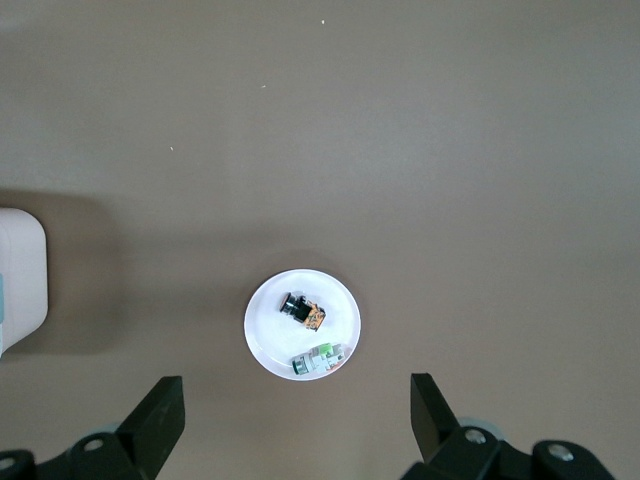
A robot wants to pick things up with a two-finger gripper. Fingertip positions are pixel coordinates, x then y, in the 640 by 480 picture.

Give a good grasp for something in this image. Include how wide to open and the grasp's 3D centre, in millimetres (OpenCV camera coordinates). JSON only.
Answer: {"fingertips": [[294, 322], [313, 293]], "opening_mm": 55, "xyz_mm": [-29, 107, 622]}

